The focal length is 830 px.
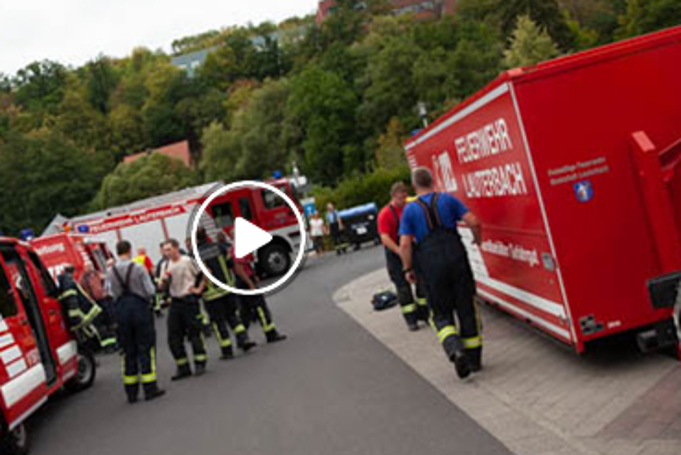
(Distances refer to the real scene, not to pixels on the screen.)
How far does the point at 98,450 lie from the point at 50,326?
3156 millimetres

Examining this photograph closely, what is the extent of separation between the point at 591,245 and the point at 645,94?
49.2 inches

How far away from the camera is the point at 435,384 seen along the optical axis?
781 cm

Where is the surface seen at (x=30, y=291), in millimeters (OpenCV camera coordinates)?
(-3807, 792, 9922)

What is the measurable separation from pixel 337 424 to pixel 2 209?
2639 inches

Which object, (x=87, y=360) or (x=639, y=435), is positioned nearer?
(x=639, y=435)

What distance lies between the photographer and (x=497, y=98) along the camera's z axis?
7257 millimetres

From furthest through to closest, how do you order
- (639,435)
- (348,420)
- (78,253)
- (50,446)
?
(78,253) > (50,446) > (348,420) > (639,435)

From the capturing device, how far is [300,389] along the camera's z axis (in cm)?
857

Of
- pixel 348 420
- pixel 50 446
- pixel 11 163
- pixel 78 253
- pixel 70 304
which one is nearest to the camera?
pixel 348 420

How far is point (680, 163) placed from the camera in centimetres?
673

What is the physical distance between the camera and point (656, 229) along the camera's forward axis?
22.2 feet

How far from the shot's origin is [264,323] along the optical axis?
12341 mm

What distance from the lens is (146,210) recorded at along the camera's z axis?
25.9 m

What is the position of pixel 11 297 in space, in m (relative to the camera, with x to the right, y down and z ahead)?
(-3.50, 0.75, 8.60)

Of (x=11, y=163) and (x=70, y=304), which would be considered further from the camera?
(x=11, y=163)

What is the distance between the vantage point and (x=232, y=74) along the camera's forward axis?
62553 mm

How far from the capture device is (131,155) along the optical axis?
61.2 meters

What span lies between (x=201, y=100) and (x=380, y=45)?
1730 inches

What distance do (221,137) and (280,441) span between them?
82.7 feet

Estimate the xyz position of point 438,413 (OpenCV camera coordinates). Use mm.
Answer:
(773, 1476, 6736)

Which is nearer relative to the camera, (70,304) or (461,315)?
(461,315)

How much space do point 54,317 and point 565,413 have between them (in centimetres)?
692
